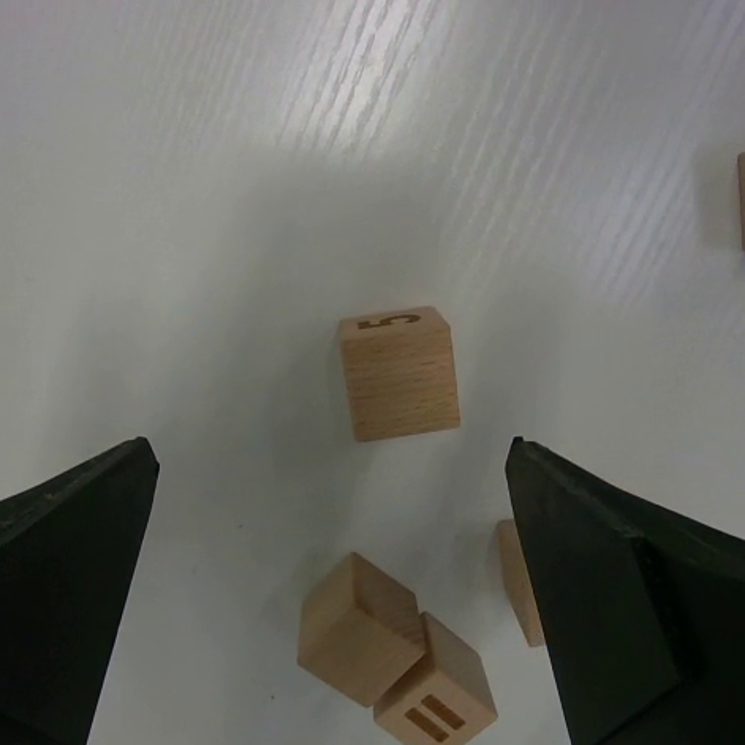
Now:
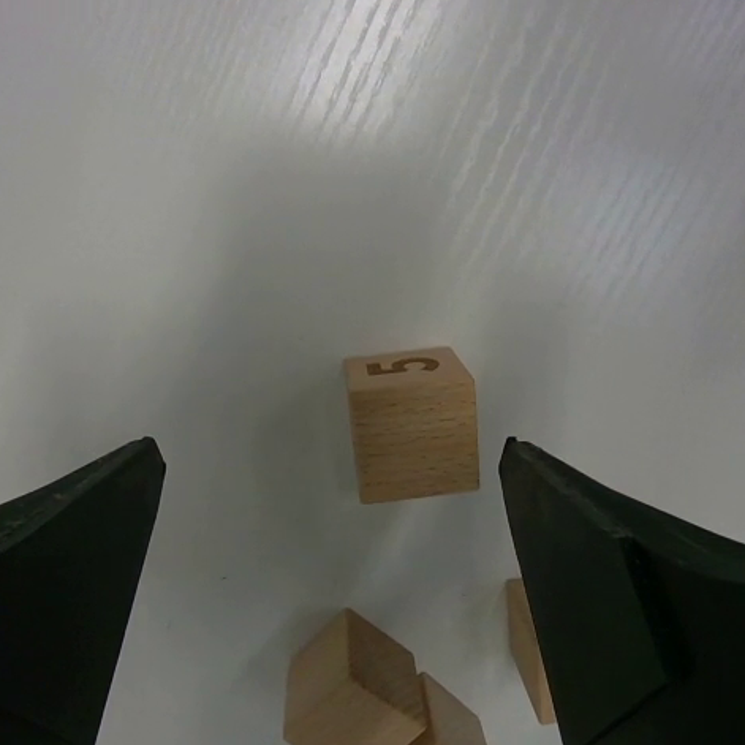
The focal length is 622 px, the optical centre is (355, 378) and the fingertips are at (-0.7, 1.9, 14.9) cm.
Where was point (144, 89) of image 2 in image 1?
[161, 94]
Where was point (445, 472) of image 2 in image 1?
[429, 410]
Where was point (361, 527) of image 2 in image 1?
[358, 464]
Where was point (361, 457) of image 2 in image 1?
[354, 400]
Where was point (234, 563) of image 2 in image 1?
[249, 510]
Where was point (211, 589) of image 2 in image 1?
[229, 534]
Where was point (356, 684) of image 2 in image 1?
[360, 610]
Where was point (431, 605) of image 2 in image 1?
[428, 545]
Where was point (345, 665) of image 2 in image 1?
[351, 599]
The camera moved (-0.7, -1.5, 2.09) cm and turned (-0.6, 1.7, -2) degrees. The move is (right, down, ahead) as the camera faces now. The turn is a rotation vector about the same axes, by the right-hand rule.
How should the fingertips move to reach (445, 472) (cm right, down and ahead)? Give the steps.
In image 1: (429, 410)
Lens distortion: small
Corrected for the turn = (429, 410) rotated by (0.6, -1.7, 2) degrees = (409, 406)
Parallax in y = 406 - 472 = -66 px
Pixels from centre = 406 - 378 = 28 px
Depth = (focal length * move down - pixels from centre * move ahead) / parallax = (622 * (-1.5) - 28 * 2.09) / (-66) = (-933 - 58.52) / (-66) = -991.52 / (-66) = 15.0 cm
Right of the camera = (x - centre x) * depth / focal length = (445 - 355) * 15.0 / 622 = 2.2 cm
Down from the camera = (y - centre y) * depth / focal length = (472 - 378) * 15.0 / 622 = 2.3 cm
From the fingertips = (right, down, depth) - fingertips = (2.2, 2.3, 15.0) - (-0.7, 1.9, 14.9) = (2.9, 0.4, 0.1) cm
Between the fingers? maybe
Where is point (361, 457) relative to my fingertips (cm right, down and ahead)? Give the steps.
In image 1: (354, 400)
Lens distortion: small
Corrected for the turn = (354, 400) rotated by (0.6, -1.7, 2) degrees = (335, 393)
Parallax in y = 393 - 457 = -64 px
Pixels from centre = 393 - 378 = 15 px
Depth = (focal length * move down - pixels from centre * move ahead) / parallax = (622 * (-1.5) - 15 * 2.09) / (-64) = (-933 - 31.35) / (-64) = -964.35 / (-64) = 15.1 cm
Right of the camera = (x - centre x) * depth / focal length = (361 - 355) * 15.1 / 622 = 0.1 cm
Down from the camera = (y - centre y) * depth / focal length = (457 - 378) * 15.1 / 622 = 1.9 cm
From the fingertips = (right, down, depth) - fingertips = (0.1, 1.9, 15.1) - (-0.7, 1.9, 14.9) = (0.8, 0.0, 0.2) cm
Between the fingers? yes
